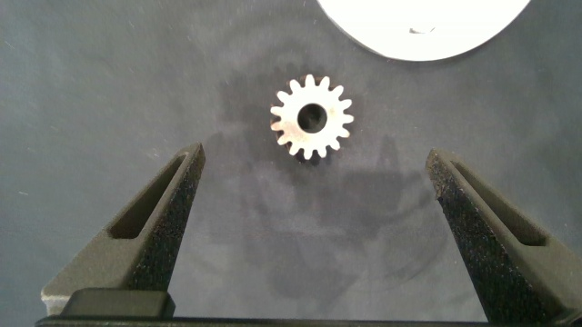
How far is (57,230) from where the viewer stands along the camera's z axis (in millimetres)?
175

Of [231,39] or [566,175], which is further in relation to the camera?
[566,175]

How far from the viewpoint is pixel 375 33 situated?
0.523 ft

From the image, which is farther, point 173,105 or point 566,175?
point 566,175

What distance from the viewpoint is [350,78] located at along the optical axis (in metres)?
0.170

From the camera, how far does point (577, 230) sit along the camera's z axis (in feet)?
0.693

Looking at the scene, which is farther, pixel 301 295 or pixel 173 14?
pixel 301 295

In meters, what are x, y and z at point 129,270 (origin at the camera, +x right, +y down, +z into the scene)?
(-0.037, 0.025, 0.068)

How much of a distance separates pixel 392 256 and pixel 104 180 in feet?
0.624

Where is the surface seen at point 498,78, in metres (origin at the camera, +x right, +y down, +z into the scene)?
(0.127, -0.052, 0.178)

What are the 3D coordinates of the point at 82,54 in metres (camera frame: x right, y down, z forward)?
(-0.110, -0.058, 0.154)

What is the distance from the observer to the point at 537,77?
7.10 inches

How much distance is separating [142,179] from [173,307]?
0.127m

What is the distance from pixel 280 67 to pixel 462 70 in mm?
109

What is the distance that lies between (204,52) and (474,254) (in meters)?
0.153

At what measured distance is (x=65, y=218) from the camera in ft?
0.572

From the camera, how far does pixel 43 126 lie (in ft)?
0.528

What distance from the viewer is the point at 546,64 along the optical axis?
0.179m

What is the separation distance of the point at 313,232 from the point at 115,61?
0.499 feet

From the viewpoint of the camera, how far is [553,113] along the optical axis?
18.7cm

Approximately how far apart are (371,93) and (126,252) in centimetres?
14.8
